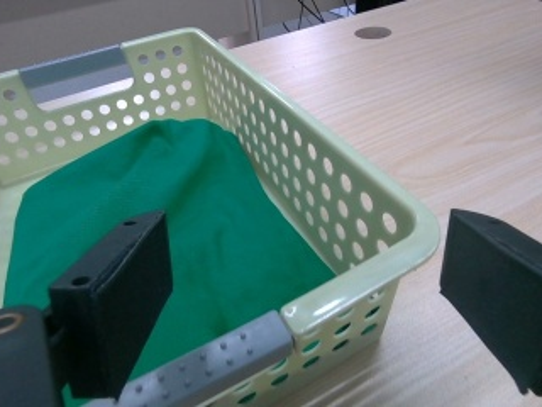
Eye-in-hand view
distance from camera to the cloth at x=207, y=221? Looking through the camera, the cloth at x=207, y=221 is about 0.232m away.
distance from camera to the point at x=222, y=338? Looking through the camera, the point at x=222, y=338 is about 0.103m away.
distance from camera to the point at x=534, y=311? Looking through the camera, the point at x=534, y=311 is about 0.067m away.
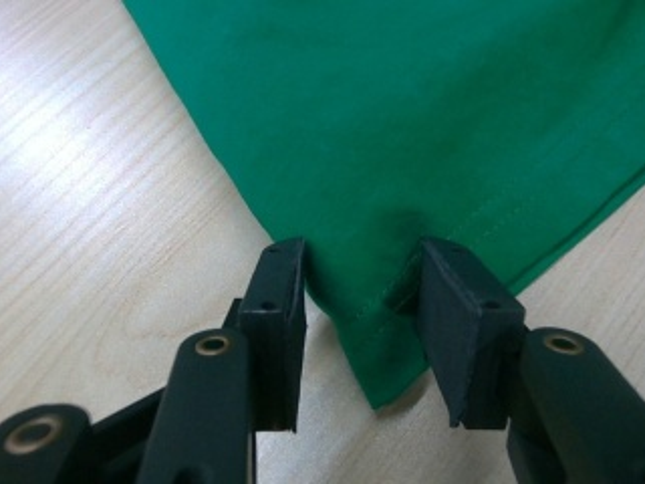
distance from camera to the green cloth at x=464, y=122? Looking through the camera, the green cloth at x=464, y=122 is about 0.125m away.
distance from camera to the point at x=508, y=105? Looking through the camera, the point at x=508, y=105 is about 0.123m away.
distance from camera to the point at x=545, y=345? Looking through the camera, the point at x=545, y=345 is about 0.066m away.
